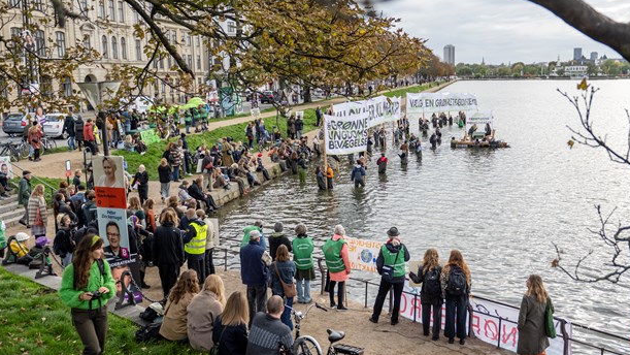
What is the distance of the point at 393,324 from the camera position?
12431 millimetres

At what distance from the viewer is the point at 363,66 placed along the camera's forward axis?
951 centimetres

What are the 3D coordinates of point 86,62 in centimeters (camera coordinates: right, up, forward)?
(-477, 239, 1320)

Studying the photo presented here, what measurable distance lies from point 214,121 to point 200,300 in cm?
4378

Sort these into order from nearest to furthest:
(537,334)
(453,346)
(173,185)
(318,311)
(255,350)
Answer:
(255,350) < (537,334) < (453,346) < (318,311) < (173,185)

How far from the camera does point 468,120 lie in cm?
5024

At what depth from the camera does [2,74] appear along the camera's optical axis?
1245cm

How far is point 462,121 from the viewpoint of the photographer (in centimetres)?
6728

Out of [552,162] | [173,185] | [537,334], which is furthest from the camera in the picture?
[552,162]

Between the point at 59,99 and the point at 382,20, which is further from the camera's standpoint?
the point at 59,99

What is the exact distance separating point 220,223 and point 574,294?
14050mm

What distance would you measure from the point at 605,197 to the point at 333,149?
13253 millimetres

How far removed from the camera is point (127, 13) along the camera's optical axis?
62746 mm

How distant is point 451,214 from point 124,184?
18.1 m

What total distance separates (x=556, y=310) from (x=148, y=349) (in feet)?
35.6

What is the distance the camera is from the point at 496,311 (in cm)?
1141

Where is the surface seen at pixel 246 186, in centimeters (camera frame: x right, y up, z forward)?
(-347, -45, 3220)

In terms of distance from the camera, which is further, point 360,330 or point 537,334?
point 360,330

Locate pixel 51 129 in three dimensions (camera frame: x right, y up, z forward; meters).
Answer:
(-15.53, 2.82, 37.23)

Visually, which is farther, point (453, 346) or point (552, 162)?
point (552, 162)

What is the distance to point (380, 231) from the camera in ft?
78.2

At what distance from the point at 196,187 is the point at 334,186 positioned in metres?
10.0

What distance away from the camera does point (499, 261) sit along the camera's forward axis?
19801 mm
